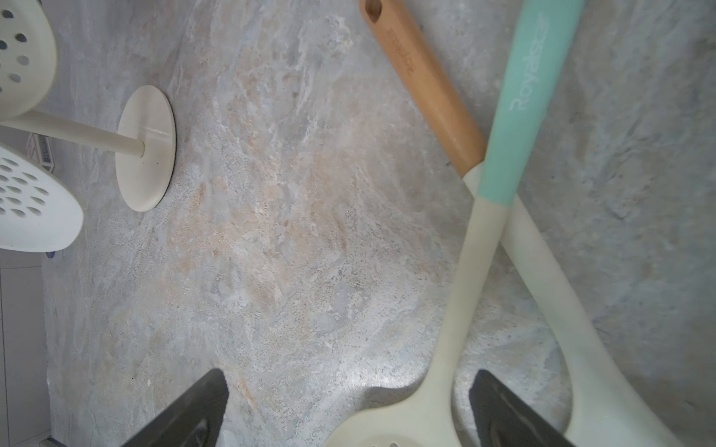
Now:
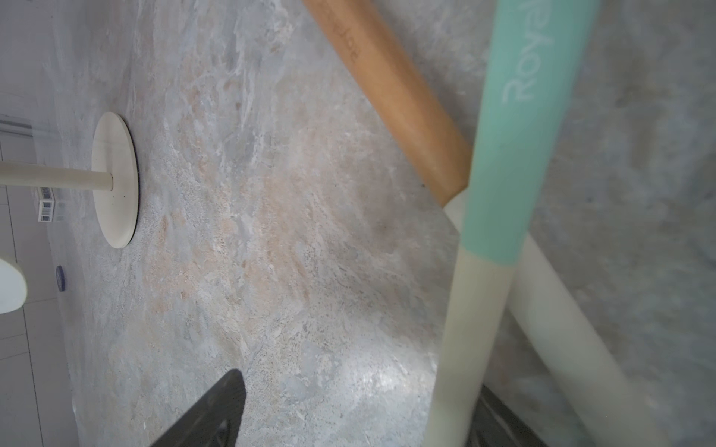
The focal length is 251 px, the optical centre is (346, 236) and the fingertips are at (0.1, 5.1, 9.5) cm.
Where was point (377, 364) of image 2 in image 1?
[400, 294]
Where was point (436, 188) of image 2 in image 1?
[460, 162]
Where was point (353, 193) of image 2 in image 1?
[393, 168]
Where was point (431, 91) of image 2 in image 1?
[461, 100]
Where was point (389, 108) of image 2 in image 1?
[432, 108]
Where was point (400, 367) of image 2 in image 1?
[419, 295]
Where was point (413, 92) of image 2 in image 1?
[450, 100]
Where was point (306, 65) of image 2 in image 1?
[362, 71]
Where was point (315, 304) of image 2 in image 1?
[352, 253]
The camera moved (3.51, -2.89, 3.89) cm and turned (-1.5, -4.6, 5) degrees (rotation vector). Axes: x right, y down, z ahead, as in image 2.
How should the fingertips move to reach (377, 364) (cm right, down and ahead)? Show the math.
Match in image 1: (400, 294)
Lens distortion: small
With the camera's turn undone = (400, 294) rotated by (1.5, 4.6, -5) degrees = (426, 282)
Shift in y = 282 - 364 = -82 px
Pixels from centre = 282 - 236 = 46 px
Depth = (focal length * move down - pixels from centre * move ahead) / shift = (251 * (-2.89) - 46 * 3.89) / (-82) = (-725.39 - 178.94) / (-82) = -904.33 / (-82) = 11.0 cm
Right of the camera ~ 1.3 cm
Down from the camera ~ 5.2 cm
From the fingertips = (right, down, depth) - fingertips = (1.3, 5.2, 11.0) - (0.1, 5.1, 9.5) = (1.2, 0.1, 1.5) cm
Between the fingers? maybe
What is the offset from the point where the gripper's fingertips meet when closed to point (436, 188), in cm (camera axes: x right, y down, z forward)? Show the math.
Match in image 1: (460, 162)
Lens distortion: small, but non-square pixels can throw off triangulation
Depth ~ 8.5 cm
Right of the camera = (x - centre x) * depth / focal length = (436 - 346) * 8.5 / 251 = 3.0 cm
Down from the camera = (y - centre y) * depth / focal length = (188 - 236) * 8.5 / 251 = -1.6 cm
From the fingertips = (right, down, depth) - fingertips = (3.0, -1.6, 8.5) - (0.1, 5.1, 9.5) = (2.9, -6.7, -1.0) cm
Between the fingers? no
